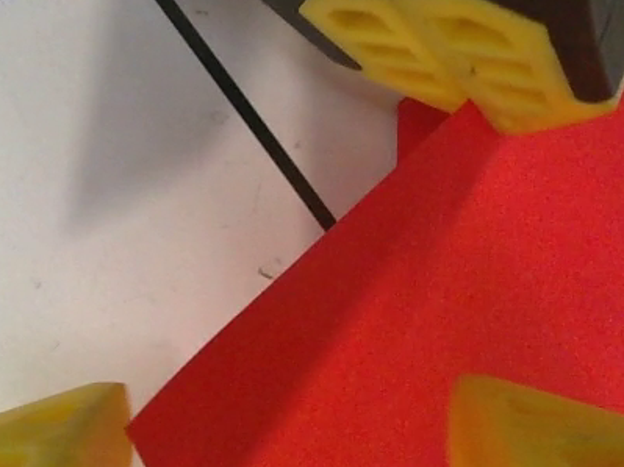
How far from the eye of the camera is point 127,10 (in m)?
0.131

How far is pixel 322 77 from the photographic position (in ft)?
0.479

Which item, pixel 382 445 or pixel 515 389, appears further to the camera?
pixel 382 445

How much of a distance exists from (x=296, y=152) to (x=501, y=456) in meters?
0.083

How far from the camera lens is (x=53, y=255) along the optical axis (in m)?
0.116

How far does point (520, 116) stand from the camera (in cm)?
11.4

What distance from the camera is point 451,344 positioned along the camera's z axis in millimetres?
137

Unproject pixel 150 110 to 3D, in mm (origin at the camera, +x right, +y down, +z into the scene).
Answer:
(-35, -26, 129)

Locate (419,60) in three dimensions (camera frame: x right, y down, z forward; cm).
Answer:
(1.8, -2.9, 10.2)

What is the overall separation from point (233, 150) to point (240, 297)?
0.032 meters

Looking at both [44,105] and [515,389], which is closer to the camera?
[515,389]

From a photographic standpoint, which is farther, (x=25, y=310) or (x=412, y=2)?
(x=25, y=310)

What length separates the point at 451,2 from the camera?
77mm

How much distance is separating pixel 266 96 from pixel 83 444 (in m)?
0.088

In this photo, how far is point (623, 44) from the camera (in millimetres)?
85

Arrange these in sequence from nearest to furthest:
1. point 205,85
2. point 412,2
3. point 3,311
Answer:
point 412,2
point 3,311
point 205,85

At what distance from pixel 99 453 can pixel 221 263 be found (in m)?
0.053

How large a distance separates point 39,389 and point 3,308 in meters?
0.016

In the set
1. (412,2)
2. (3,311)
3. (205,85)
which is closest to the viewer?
(412,2)

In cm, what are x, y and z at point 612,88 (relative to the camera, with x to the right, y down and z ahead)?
(4.2, -2.1, 8.8)

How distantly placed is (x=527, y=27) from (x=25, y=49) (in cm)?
9.8

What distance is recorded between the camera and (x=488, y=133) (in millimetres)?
131

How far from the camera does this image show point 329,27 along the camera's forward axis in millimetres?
101
